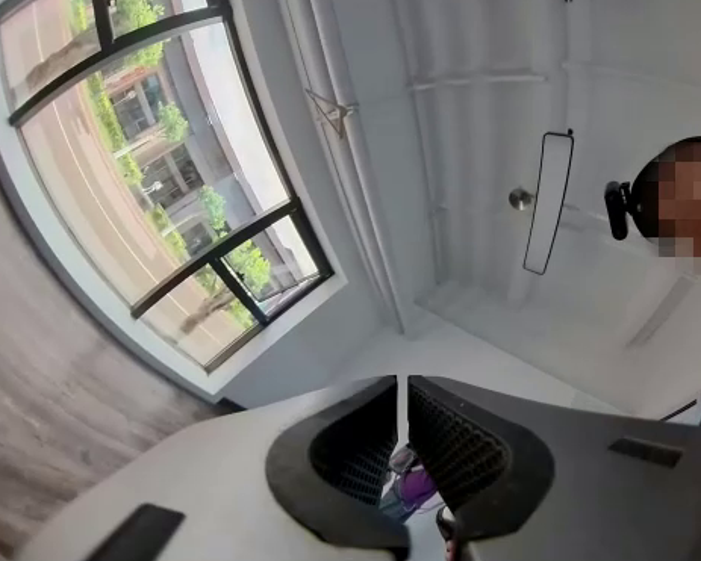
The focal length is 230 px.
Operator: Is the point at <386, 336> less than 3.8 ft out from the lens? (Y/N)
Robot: N.
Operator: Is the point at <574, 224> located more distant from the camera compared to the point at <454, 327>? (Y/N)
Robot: N.
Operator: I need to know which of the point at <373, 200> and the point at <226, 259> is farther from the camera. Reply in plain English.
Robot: Measured from the camera, the farther of the point at <373, 200> and the point at <226, 259> is the point at <226, 259>.
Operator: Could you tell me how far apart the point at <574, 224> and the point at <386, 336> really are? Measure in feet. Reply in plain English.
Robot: As the crow flies, the point at <574, 224> to the point at <386, 336> is 8.0 ft.
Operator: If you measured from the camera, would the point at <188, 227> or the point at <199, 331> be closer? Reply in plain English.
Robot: Weighing the point at <188, 227> against the point at <199, 331> for camera distance, the nearer is the point at <188, 227>.
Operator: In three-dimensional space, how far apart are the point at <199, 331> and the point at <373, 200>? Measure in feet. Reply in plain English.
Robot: The estimated distance from the point at <373, 200> to the point at <199, 331> is 6.3 ft.
